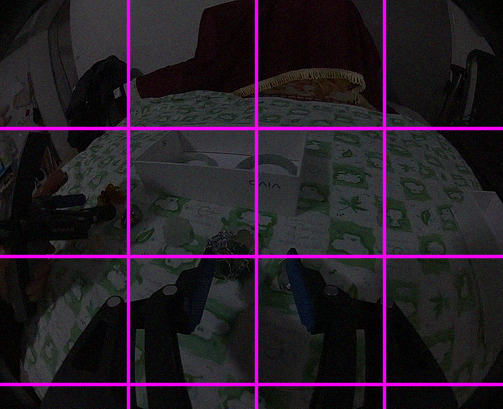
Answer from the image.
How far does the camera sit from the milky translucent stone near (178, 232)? The milky translucent stone near (178, 232) lies at roughly 17.2 centimetres from the camera.
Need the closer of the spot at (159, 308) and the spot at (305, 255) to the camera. Between the spot at (305, 255) and the spot at (159, 308), the nearer to the camera turns out to be the spot at (159, 308).
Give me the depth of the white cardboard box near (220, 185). The white cardboard box near (220, 185) has a depth from the camera of 17.4 centimetres.
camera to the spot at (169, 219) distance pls Seen from the camera, the spot at (169, 219) lies at a depth of 18.4 centimetres.
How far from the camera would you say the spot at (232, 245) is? The spot at (232, 245) has a depth from the camera of 14.6 centimetres.
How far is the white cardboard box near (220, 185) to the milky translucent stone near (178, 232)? A string stretched from the white cardboard box near (220, 185) to the milky translucent stone near (178, 232) would measure 5.9 centimetres.
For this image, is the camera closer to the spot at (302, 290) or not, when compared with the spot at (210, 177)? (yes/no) yes
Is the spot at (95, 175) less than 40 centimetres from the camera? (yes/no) yes
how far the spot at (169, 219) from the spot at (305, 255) Measured point to point, the spot at (169, 219) and the spot at (305, 255) are 13.3 centimetres apart.
